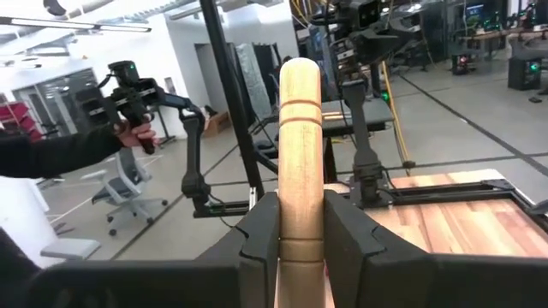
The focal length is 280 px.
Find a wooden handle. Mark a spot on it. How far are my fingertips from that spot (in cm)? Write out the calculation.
Where the fingertips would meet: pixel (298, 203), depth ~ 10.9 cm
Wooden handle: pixel (301, 285), depth ~ 9.1 cm
Ahead = object depth - fingertip depth = 9.1 - 10.9 = -1.8 cm
Right of the fingertips ~ -0.1 cm
Down from the fingertips ~ 2.4 cm
Distance = sqrt(ahead**2 + right**2 + down**2) = sqrt((-1.8)**2 + (-0.1)**2 + 2.4**2) = 3.0 cm
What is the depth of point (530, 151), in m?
2.63
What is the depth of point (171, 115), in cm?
609.0
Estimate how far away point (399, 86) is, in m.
6.09
